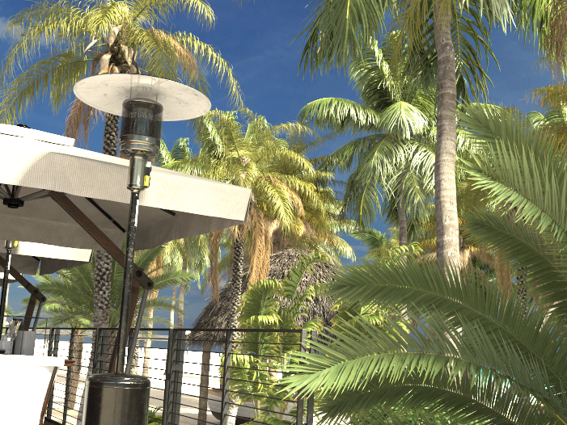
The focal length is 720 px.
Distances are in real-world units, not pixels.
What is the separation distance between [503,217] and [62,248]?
4261 millimetres

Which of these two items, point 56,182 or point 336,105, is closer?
point 56,182

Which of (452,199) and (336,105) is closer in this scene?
(452,199)

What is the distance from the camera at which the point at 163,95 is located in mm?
3804

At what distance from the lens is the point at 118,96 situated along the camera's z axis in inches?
151

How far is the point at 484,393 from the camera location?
5.00 metres

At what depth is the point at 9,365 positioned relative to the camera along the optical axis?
145 inches

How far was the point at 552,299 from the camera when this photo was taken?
16.9 ft

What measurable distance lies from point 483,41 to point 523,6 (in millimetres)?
1024

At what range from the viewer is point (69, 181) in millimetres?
3965

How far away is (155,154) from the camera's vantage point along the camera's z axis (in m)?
3.69

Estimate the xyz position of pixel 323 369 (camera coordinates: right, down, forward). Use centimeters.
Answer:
(20, 79, 357)

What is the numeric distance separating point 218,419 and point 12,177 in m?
23.9

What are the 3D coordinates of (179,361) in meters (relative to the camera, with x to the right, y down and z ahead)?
(-0.71, 1.02, 4.91)

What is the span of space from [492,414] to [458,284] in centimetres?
94

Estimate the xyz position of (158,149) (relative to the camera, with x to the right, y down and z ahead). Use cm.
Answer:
(-64, -33, 371)

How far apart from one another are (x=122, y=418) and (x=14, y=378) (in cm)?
75

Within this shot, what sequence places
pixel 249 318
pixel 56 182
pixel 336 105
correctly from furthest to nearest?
pixel 336 105
pixel 249 318
pixel 56 182

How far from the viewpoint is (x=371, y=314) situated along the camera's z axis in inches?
429

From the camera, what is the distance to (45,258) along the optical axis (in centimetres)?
915

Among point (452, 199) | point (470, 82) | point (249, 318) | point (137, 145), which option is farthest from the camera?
point (470, 82)

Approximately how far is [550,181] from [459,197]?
644 inches

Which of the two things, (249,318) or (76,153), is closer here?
(76,153)
